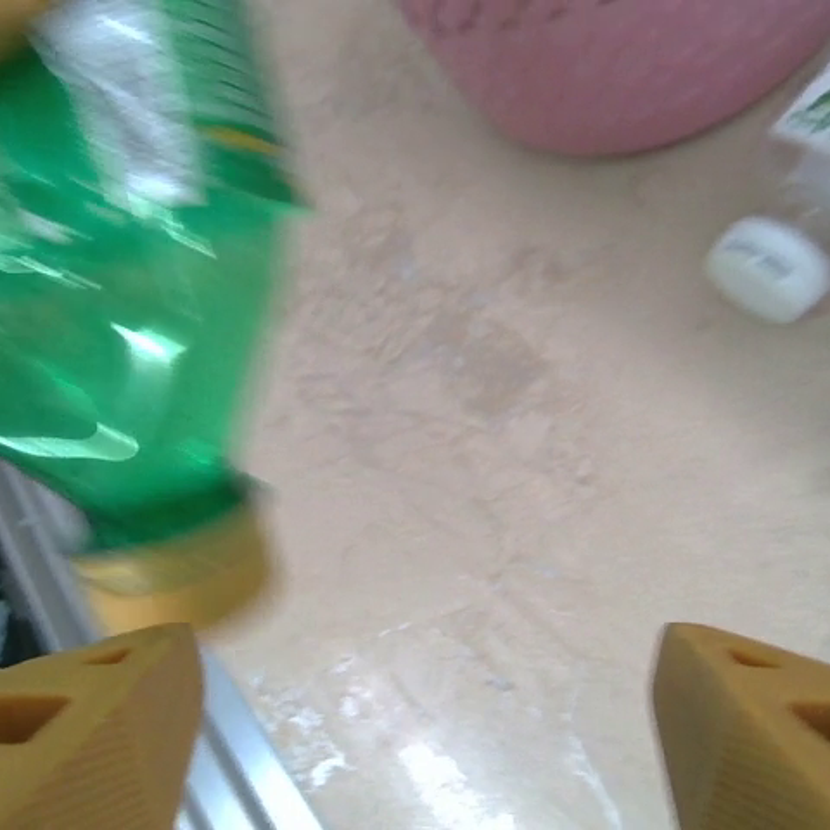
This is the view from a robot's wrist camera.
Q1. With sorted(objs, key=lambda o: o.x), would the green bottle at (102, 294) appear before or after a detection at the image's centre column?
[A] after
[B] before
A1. B

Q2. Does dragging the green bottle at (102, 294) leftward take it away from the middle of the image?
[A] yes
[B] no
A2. A

